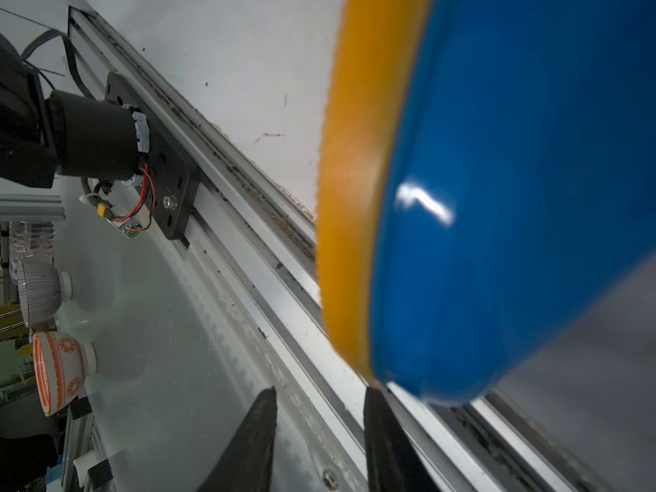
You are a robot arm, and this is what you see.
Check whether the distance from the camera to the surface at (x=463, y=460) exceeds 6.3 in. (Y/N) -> N
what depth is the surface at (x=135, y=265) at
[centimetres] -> The surface at (x=135, y=265) sits about 32 cm away.
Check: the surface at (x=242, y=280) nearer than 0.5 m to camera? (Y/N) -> Y
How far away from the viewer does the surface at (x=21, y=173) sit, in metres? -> I'd say 0.19 m.
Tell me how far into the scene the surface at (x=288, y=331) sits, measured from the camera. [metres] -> About 0.18 m from the camera.
